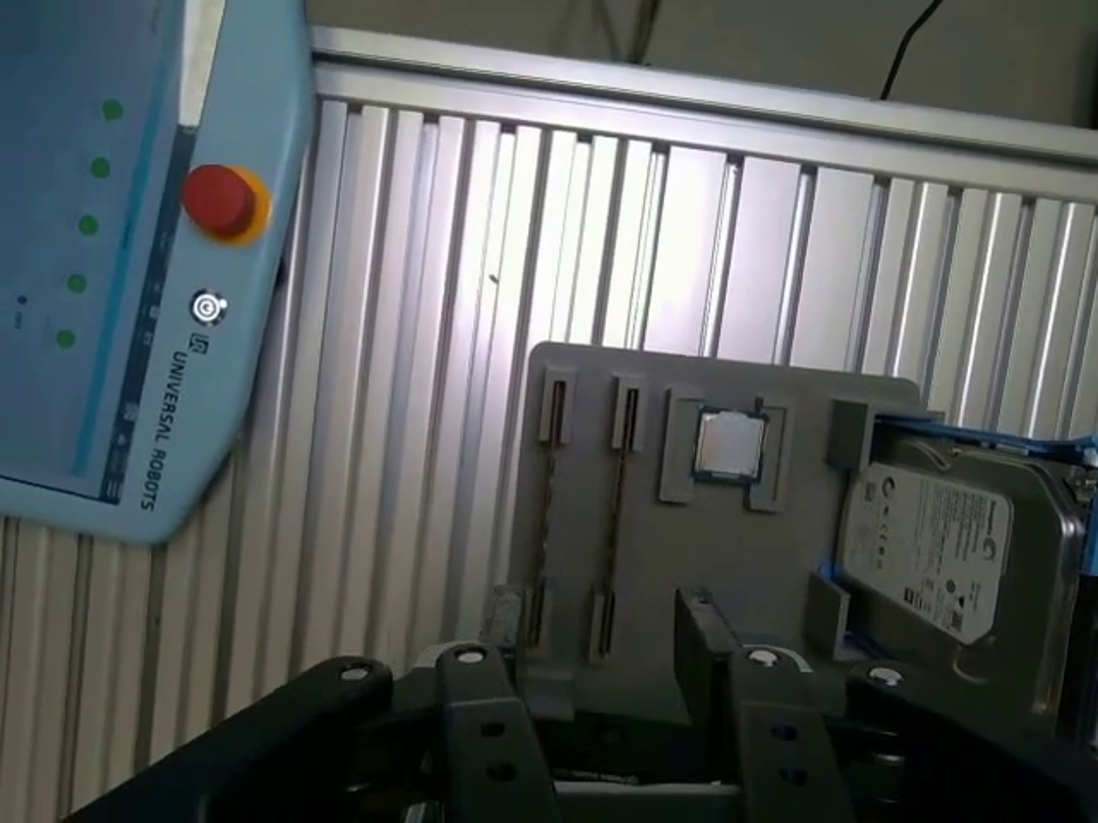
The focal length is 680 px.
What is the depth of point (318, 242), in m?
0.351
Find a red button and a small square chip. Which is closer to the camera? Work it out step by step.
Red button: pixel (220, 196), depth: about 29.7 cm
Small square chip: pixel (729, 446), depth: about 34.3 cm
Comparison: 29.7 < 34.3
Closer: red button
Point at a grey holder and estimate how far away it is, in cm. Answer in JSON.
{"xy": [687, 549], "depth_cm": 35.8}
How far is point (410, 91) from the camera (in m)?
0.344
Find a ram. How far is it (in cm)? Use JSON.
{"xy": [613, 516], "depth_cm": 35.6}
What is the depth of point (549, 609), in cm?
35.0
